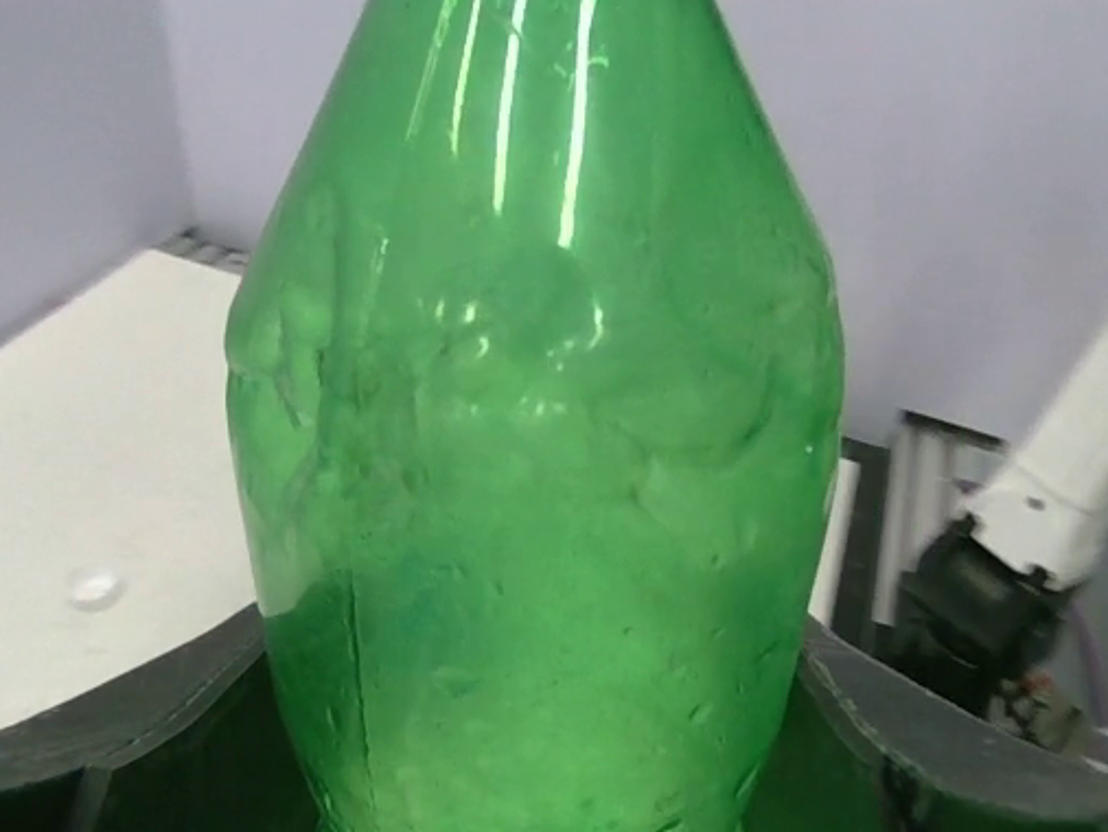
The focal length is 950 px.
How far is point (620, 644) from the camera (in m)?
0.080
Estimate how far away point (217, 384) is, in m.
0.784
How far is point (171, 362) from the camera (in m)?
0.795
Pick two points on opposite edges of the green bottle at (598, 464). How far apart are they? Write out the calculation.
Actual span ~ 5.4 cm
Edges: (237, 464), (835, 464)
Apparent span = 835 - 237 = 598 px
